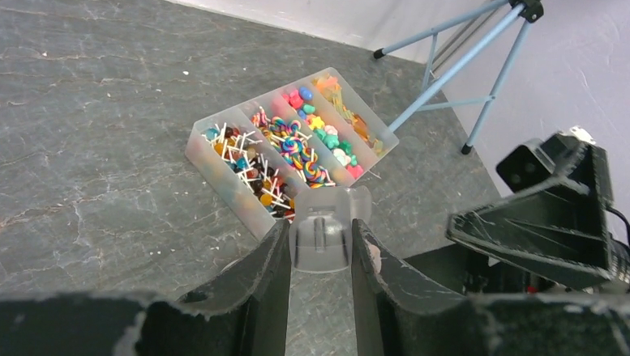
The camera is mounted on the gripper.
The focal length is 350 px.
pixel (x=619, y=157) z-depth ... 62 cm.
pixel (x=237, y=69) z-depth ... 56 cm.
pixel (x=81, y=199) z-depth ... 36 cm.
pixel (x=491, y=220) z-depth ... 19 cm.
